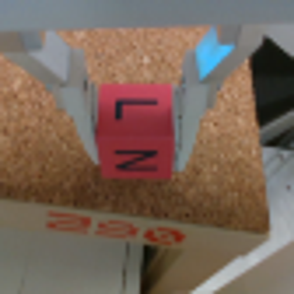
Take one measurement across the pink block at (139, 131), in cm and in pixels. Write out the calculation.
Actual size ≈ 3.9 cm
Opposite edges: (96, 131), (173, 131)
Apparent size = 173 - 96 = 77 px
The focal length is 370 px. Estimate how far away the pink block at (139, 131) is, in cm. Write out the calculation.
Distance = focal length × actual size / apparent size = 370 × 3.9 / 77 = 18.7 cm
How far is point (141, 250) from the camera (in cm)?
30.4
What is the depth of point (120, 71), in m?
0.251
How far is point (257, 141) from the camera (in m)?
0.242
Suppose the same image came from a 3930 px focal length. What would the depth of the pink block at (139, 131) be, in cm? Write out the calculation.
Distance = focal length × actual size / apparent size = 3930 × 3.9 / 77 = 199.1 cm
